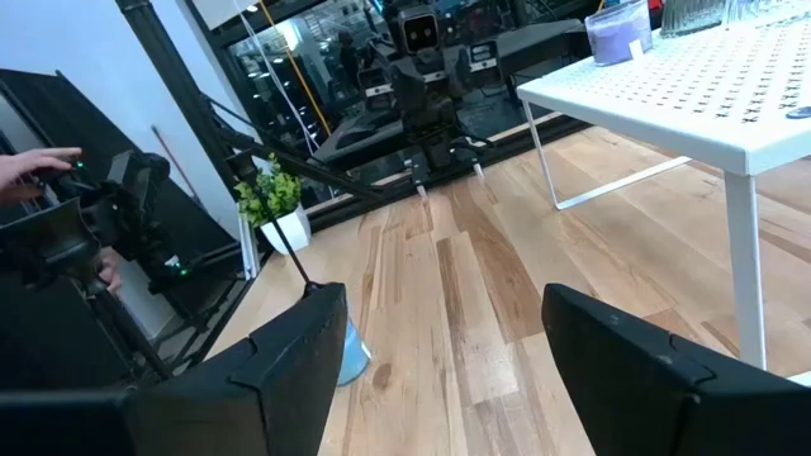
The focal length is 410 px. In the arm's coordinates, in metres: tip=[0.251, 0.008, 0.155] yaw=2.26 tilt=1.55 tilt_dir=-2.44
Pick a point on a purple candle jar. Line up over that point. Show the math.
Purple candle jar: pixel (617, 27)
Spot straight below the gripper: below the picture
Error right in the picture: about 0.188 m
Error up in the picture: about 0.302 m
Picture right, in the arm's axes = (cos(yaw), sin(yaw)) = (cos(2.26), sin(2.26)) = (-0.636, 0.772)
Picture up, in the arm's axes = (-sin(yaw), cos(yaw)) = (-0.772, -0.636)
Move = error right * picture right + error up * picture up = 0.188 * (-0.636, 0.772) + 0.302 * (-0.772, -0.636) = (-0.353, -0.047) m
Goal = tip + move = (0.251, 0.008) + (-0.353, -0.047) = (-0.102, -0.039) m
Length of the move = sqrt((-0.353)^2 + (-0.047)^2) = 0.356 m
Lined up already (within 0.02 m)? 0.356 >= 0.02, so no
